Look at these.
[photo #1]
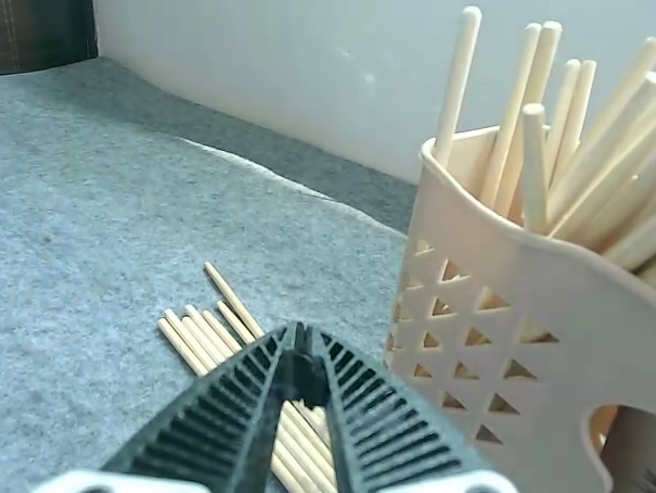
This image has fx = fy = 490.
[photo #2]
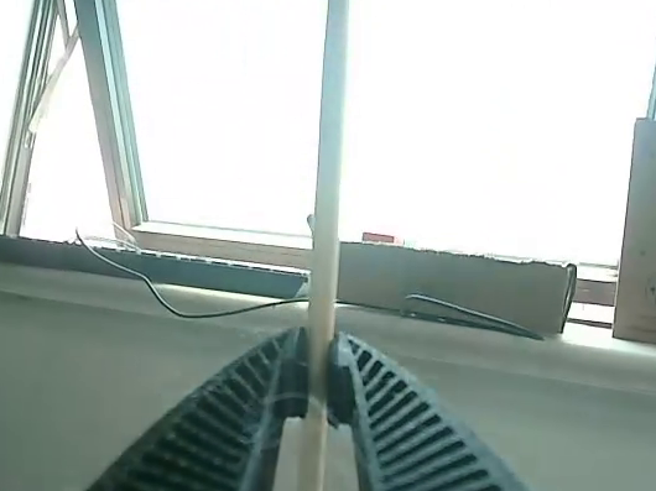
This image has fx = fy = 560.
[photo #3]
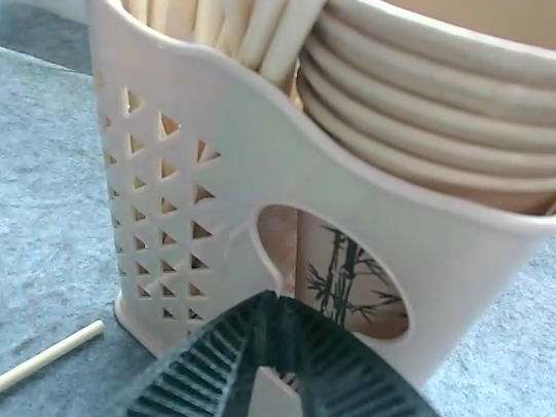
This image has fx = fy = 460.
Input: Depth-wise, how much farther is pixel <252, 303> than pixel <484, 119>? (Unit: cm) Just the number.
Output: 3.7
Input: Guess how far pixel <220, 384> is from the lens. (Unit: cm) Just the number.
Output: 8.4
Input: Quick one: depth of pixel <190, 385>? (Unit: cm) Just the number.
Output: 8.4
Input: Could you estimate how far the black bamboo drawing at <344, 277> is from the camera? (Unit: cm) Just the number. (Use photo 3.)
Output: 11.9
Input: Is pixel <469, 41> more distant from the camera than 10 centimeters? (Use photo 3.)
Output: no
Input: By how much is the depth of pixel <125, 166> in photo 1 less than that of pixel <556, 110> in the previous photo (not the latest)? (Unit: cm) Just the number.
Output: 21.2
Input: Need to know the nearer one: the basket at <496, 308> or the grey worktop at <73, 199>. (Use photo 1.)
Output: basket
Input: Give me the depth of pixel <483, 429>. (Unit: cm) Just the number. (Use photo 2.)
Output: 41.8
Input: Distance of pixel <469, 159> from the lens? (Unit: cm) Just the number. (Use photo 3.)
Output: 7.8
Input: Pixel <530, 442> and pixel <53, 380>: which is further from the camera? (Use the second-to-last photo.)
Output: pixel <53, 380>
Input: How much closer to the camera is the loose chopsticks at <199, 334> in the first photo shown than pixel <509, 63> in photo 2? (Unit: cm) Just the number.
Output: 36.9
